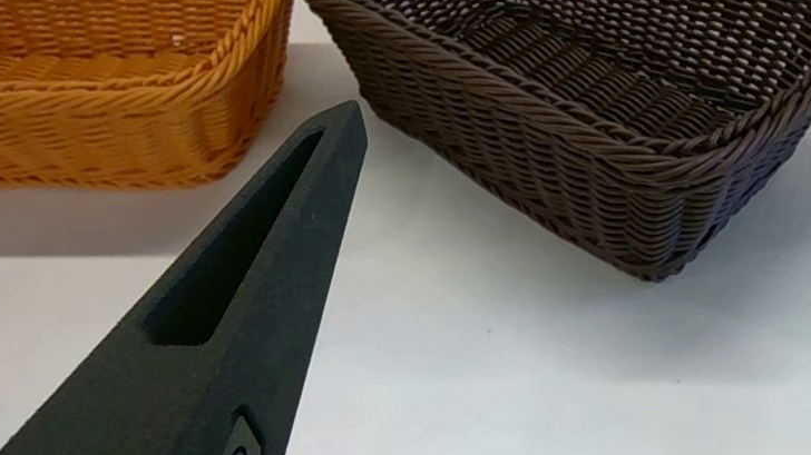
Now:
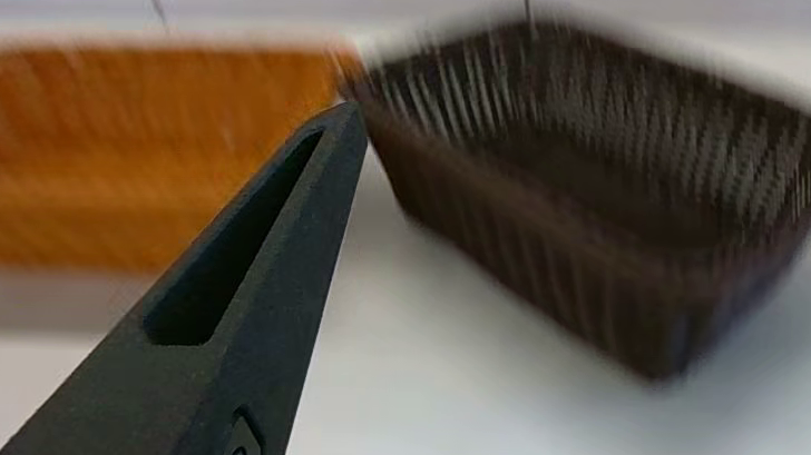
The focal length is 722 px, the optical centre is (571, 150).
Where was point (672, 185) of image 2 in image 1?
[661, 67]
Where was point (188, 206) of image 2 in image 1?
[124, 103]
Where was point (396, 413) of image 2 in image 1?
[370, 316]
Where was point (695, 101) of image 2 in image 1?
out of view
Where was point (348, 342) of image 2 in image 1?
hidden
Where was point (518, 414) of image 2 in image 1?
[502, 312]
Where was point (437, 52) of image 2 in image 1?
out of view
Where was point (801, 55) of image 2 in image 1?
out of view
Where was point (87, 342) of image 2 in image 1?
[32, 255]
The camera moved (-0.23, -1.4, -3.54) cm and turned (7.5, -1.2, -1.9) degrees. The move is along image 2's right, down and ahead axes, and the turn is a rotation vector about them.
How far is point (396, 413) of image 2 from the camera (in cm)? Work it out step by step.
Same point in image 1: (370, 316)
Lens distortion: small
Without the rotation = (370, 316) rotated by (-7.5, 1.2, 1.9) degrees = (372, 411)
Disparity in x = 372 - 396 = -24 px
Pixels from centre = 372 - 571 = -199 px
Depth = (focal length × move right - pixels from centre × move ahead) / disparity = (722 × (-0.23) - (-199) × (-3.54)) / (-24) = (-166.06 - 704.46) / (-24) = -870.52 / (-24) = 36.3 cm
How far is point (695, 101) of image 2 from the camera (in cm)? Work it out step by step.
Same point in image 1: out of view, so can't triangulate
Estimated depth ≈ 47.1 cm
